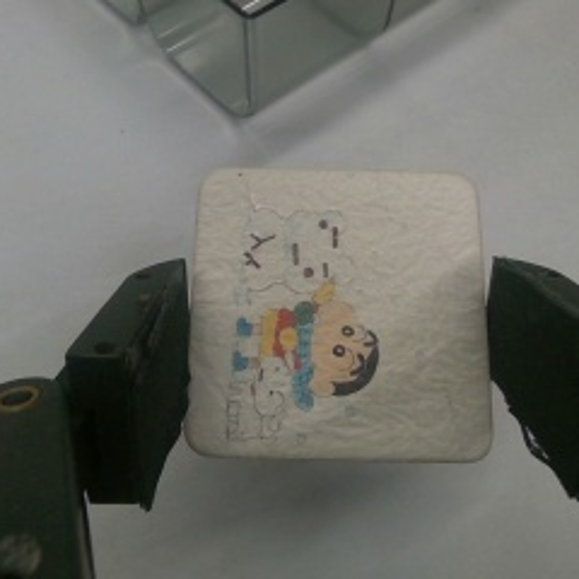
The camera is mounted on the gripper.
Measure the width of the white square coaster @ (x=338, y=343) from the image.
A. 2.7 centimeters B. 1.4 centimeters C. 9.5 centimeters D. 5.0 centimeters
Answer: D
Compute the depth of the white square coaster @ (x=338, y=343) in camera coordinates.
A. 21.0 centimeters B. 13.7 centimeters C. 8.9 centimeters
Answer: C
